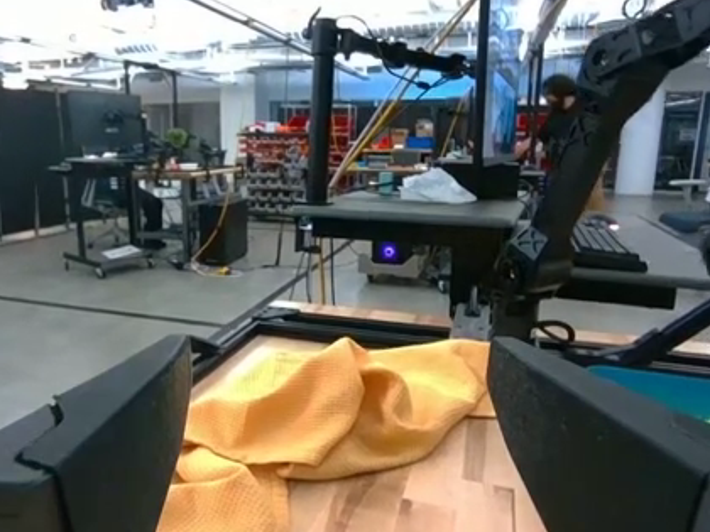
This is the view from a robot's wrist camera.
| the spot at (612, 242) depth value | 110.2cm |
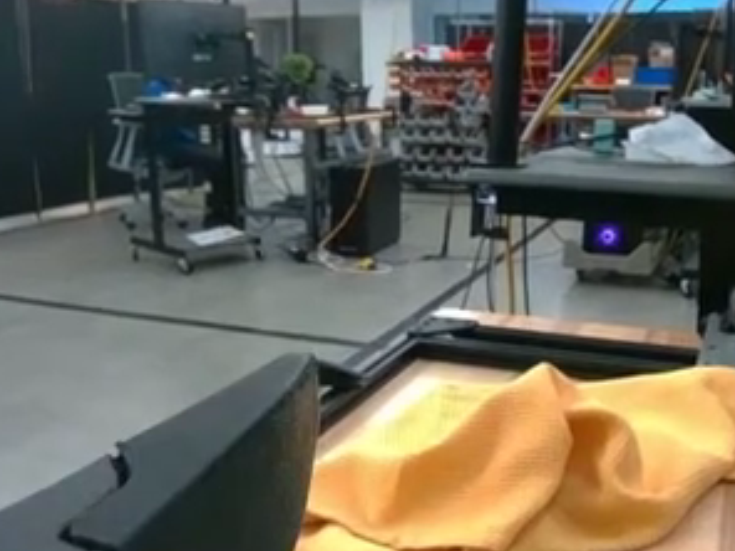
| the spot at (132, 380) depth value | 288.7cm |
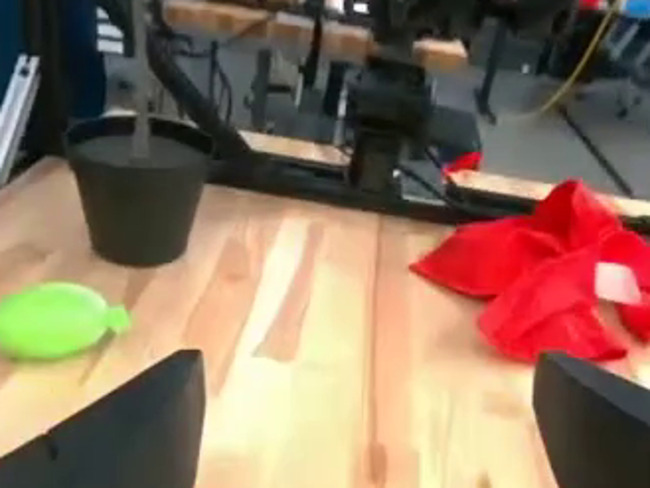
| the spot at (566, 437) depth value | 9.9cm |
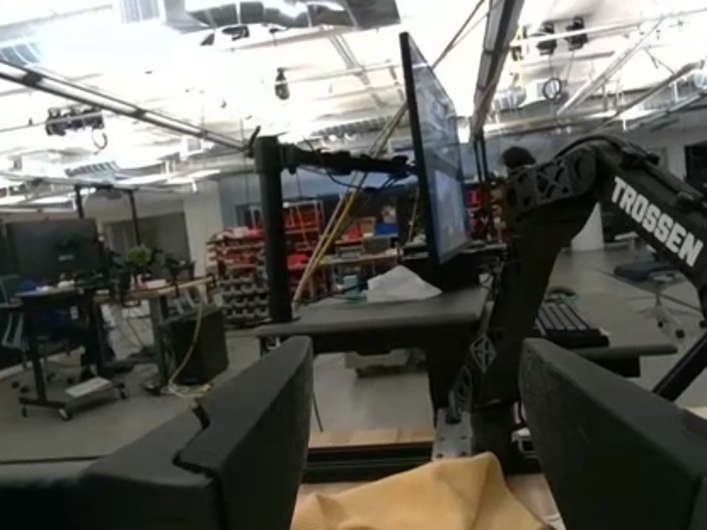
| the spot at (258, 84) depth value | 496.2cm |
